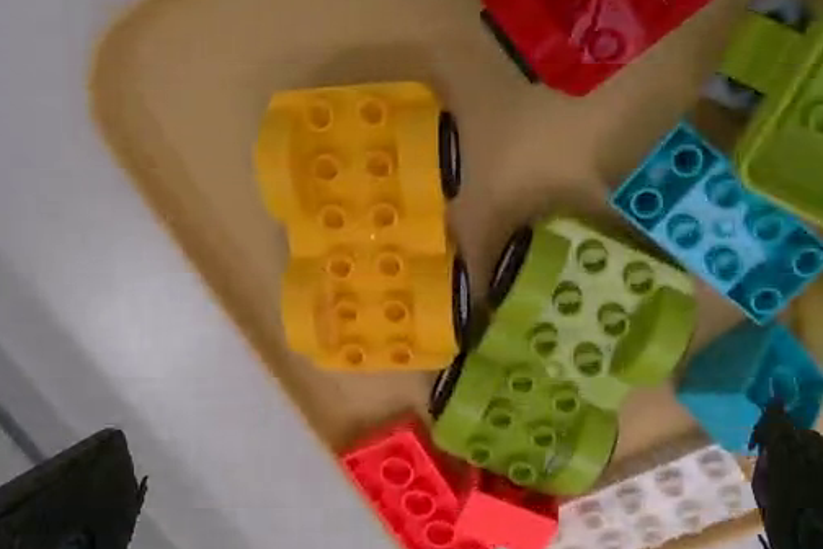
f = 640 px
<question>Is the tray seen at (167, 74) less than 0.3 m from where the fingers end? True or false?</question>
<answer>True</answer>
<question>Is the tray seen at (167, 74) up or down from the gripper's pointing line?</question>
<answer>Up</answer>
